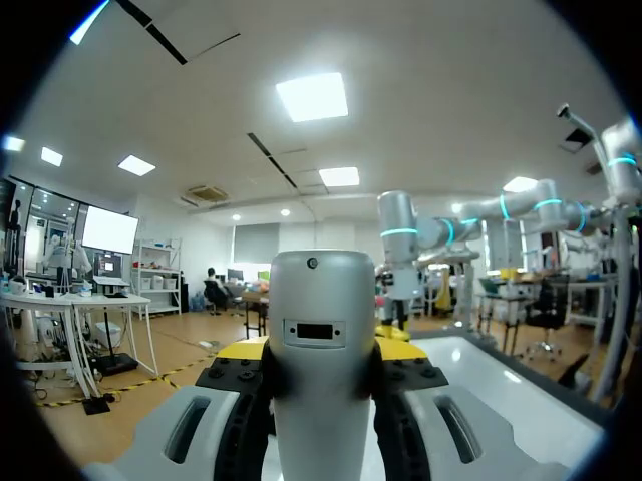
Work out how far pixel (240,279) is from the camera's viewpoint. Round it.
It's about 529 cm away.
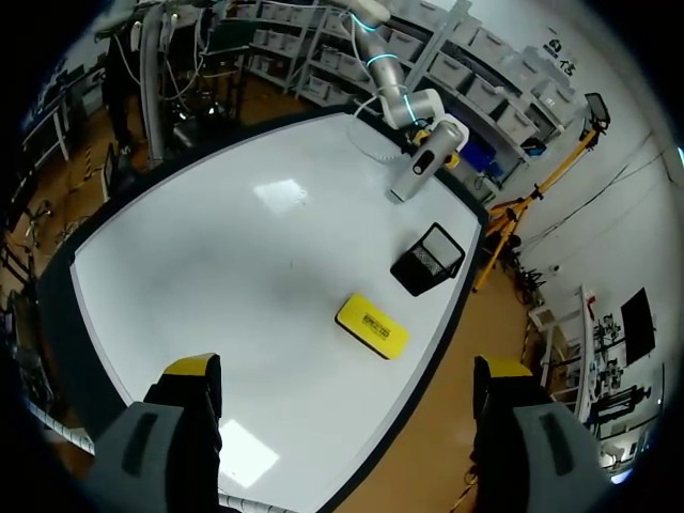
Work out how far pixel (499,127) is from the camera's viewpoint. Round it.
It's about 114 cm away.
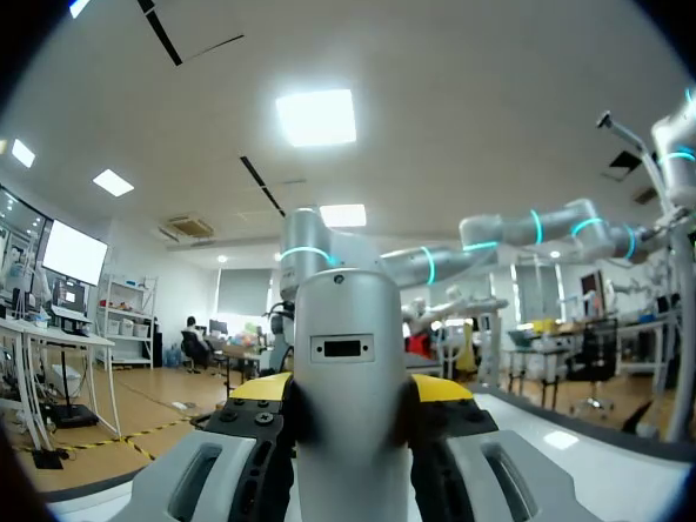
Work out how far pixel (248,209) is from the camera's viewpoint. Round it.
It's about 337 cm away.
